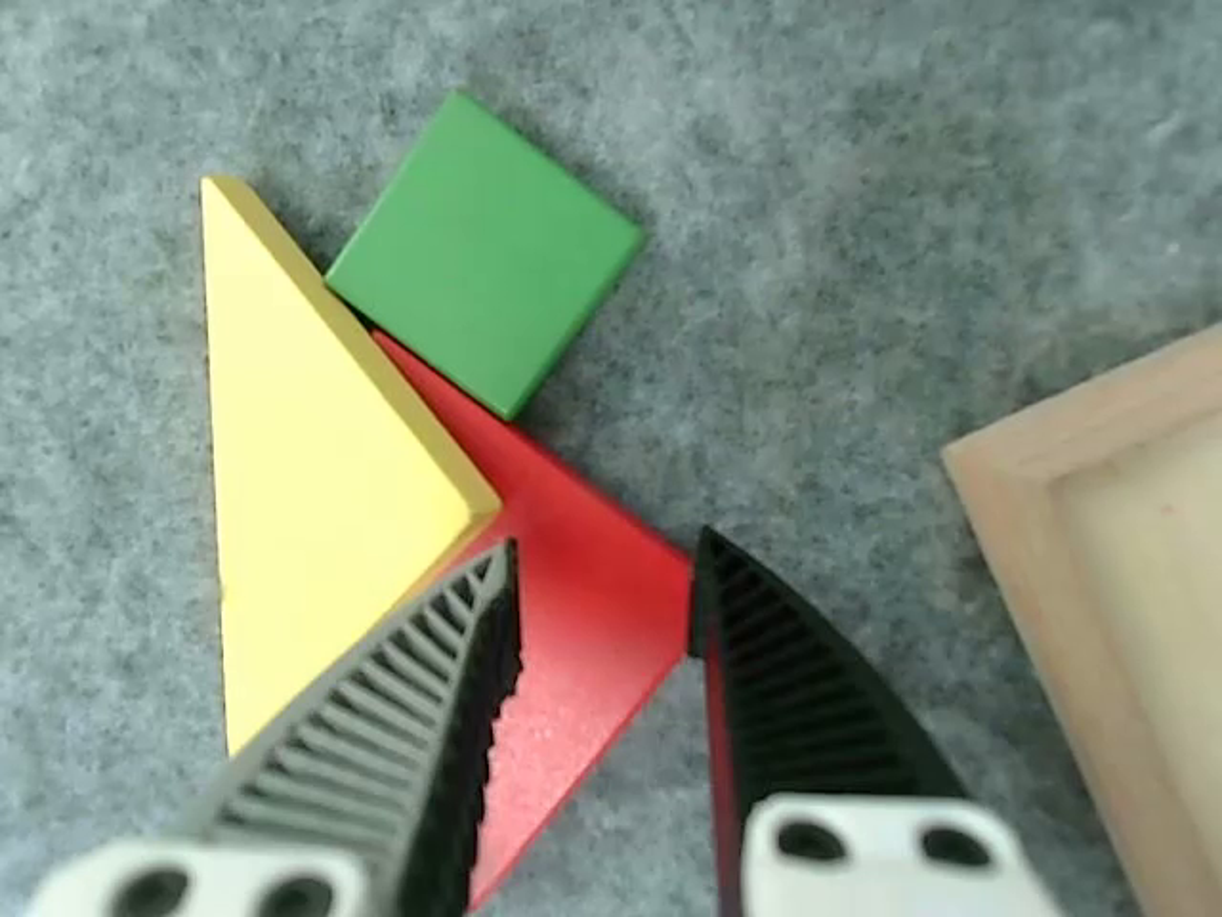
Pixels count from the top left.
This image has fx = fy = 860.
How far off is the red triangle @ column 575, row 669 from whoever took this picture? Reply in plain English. Its depth is about 13.3 cm.
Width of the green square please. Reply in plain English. Around 3.6 cm across.
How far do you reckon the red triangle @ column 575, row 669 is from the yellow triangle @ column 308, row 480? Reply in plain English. 5.0 cm
